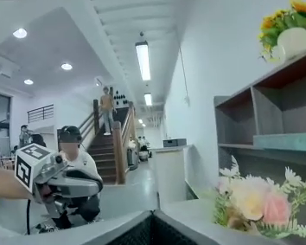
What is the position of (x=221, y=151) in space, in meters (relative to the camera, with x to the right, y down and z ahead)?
(0.343, 0.132, 0.592)

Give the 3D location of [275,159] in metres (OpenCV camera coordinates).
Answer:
(0.410, 0.104, 0.328)

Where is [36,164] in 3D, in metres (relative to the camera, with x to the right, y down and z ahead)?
(-0.221, 0.068, 0.190)

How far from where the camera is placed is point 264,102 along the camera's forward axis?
349mm

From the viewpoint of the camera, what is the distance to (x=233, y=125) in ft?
1.95

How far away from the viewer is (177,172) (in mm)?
1097

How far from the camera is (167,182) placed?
43.55 inches

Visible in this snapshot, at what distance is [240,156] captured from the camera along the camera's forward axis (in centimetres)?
53.2

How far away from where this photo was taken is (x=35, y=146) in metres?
0.24

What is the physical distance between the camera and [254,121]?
1.436 feet

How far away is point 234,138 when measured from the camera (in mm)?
576

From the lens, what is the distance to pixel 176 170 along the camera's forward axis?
43.04 inches
